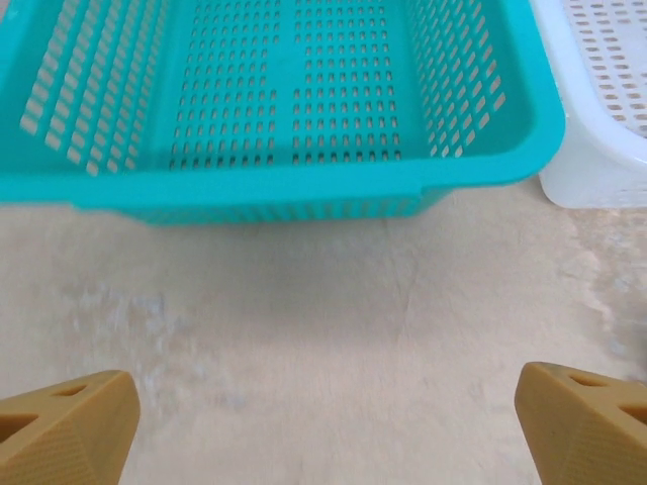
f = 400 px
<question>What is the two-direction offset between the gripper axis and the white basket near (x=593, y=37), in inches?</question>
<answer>8.3 in to the right and 3.2 in up</answer>
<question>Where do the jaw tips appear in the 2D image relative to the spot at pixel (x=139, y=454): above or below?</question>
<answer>Above</answer>
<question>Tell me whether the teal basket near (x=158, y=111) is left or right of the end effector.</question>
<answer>Left</answer>
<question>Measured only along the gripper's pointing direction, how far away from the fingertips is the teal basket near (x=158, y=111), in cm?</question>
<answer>About 24.1 cm</answer>
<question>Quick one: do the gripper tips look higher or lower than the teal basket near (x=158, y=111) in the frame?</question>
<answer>Lower</answer>
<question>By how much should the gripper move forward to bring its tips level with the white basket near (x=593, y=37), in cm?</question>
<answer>About 27.6 cm</answer>
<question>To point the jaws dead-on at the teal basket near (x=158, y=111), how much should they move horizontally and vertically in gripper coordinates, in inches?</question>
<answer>5.0 in to the left and 1.1 in up</answer>
